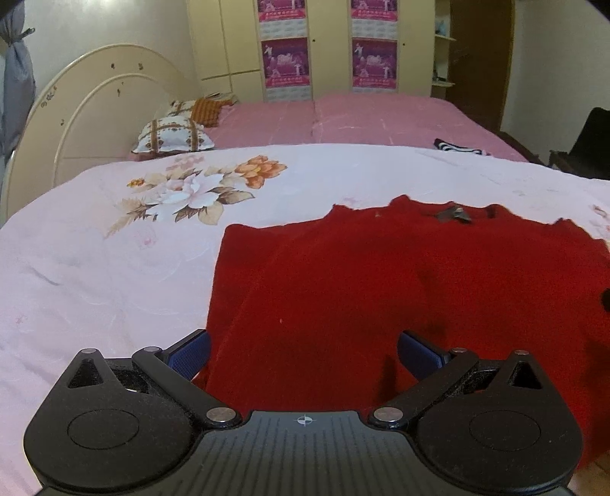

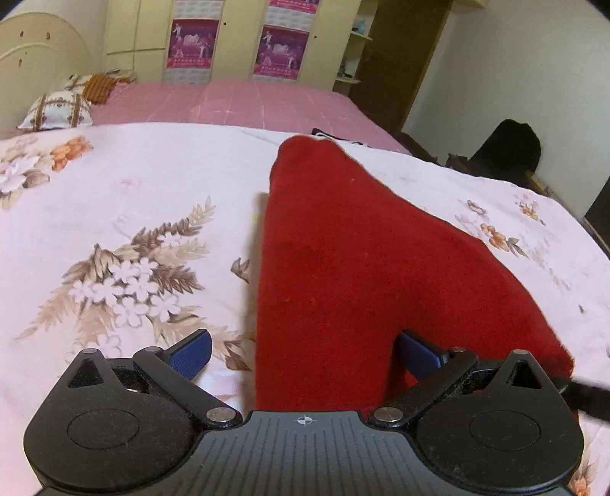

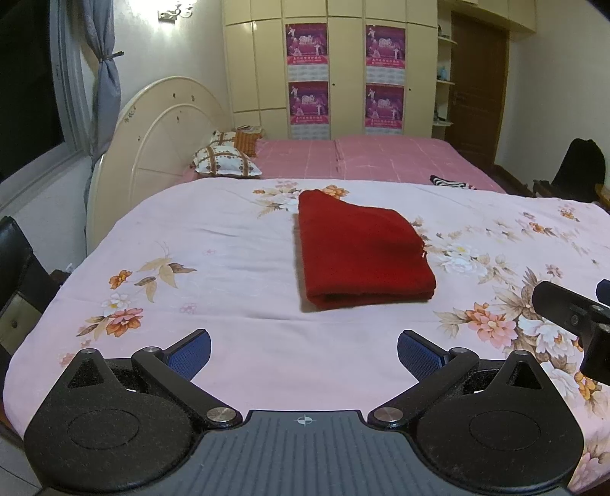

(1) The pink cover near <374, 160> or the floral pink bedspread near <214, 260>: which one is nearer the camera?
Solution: The floral pink bedspread
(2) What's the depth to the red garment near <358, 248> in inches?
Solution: 18.6 inches
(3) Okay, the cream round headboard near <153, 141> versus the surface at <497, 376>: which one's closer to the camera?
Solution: The surface at <497, 376>
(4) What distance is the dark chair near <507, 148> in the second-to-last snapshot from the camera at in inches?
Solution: 65.0 inches
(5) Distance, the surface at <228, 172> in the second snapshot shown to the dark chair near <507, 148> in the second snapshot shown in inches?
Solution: 89.8 inches
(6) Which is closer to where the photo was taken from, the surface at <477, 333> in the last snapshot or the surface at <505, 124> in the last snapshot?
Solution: The surface at <477, 333> in the last snapshot
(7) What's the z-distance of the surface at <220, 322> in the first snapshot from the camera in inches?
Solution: 7.3 inches
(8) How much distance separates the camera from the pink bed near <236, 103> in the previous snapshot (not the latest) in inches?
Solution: 43.8 inches
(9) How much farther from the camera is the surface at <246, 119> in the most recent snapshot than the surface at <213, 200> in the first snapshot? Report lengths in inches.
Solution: 87.9 inches
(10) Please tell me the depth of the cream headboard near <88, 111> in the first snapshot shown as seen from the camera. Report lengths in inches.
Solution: 33.1 inches
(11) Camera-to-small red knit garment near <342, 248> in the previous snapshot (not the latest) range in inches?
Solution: 5.7 inches
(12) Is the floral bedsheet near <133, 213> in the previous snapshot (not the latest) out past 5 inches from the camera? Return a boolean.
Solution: True
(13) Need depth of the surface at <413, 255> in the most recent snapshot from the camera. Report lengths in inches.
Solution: 18.3 inches
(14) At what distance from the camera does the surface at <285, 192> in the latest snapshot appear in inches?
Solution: 29.0 inches
